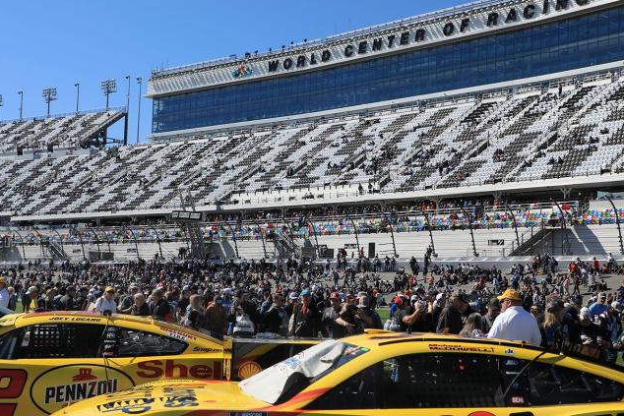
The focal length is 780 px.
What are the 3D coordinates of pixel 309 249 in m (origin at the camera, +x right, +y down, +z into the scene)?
(-0.14, 2.29, 43.20)

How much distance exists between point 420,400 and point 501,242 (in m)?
33.6

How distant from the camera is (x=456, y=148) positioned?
52561mm

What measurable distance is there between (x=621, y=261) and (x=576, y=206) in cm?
545

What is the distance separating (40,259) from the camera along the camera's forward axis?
2028 inches

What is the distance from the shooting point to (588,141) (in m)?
45.7

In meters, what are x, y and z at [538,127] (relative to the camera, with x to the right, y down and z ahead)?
(14.84, -5.28, 50.90)

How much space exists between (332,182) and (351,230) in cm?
1153

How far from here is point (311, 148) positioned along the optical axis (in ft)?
204

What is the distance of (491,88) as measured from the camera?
2443 inches

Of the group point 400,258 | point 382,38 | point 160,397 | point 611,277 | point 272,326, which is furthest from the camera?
point 382,38

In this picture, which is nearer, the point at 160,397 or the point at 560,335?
the point at 160,397

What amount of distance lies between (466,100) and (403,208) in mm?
15969

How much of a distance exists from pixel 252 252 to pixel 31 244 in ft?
57.5

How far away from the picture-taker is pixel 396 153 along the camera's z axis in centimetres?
5546

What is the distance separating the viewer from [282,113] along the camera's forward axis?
75794mm

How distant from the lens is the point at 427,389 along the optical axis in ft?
15.8

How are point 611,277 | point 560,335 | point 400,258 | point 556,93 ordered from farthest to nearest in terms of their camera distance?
point 556,93 → point 400,258 → point 611,277 → point 560,335

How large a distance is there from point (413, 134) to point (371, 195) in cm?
1019

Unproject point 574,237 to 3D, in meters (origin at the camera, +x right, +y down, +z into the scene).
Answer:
(11.95, 1.34, 35.52)

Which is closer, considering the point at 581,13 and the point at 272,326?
the point at 272,326

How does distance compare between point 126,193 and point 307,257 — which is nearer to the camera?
point 307,257

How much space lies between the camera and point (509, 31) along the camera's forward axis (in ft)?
202
